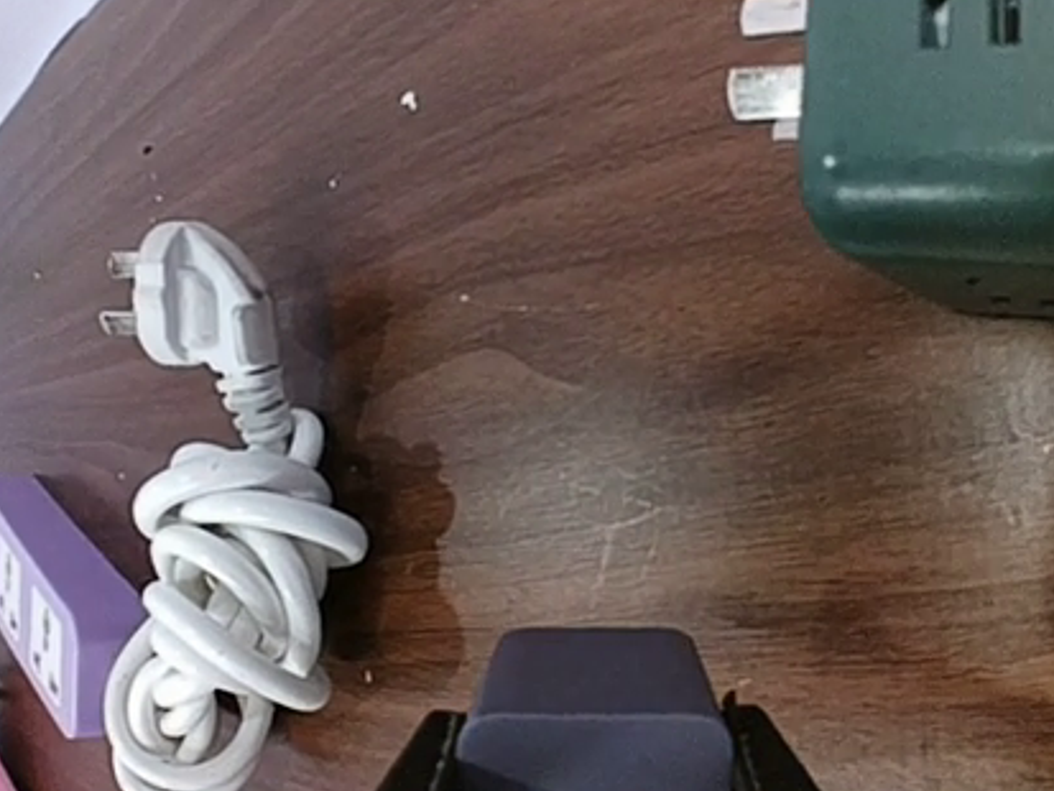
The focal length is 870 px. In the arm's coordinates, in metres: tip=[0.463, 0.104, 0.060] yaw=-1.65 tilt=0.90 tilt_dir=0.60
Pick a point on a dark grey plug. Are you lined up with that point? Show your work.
Dark grey plug: at (595, 751)
Going straight down, the gripper lands at: (590, 751)
Offset right in the picture ~ 0.011 m
Offset up in the picture ~ 0.005 m
Picture right, in the arm's axes = (cos(yaw), sin(yaw)) = (cos(-1.65), sin(-1.65)) = (-0.079, -0.997)
Picture up, in the arm's axes = (-sin(yaw), cos(yaw)) = (0.997, -0.079)
Move = offset right * picture right + offset up * picture up = 0.011 * (-0.079, -0.997) + 0.005 * (0.997, -0.079) = (0.004, -0.011) m
Target = tip + move = (0.463, 0.104) + (0.004, -0.011) = (0.467, 0.093) m
Distance to move = sqrt(0.004**2 + (-0.011)**2) = 0.012 m
Lined up (within 0.02 m)? 0.012 < 0.02, so yes
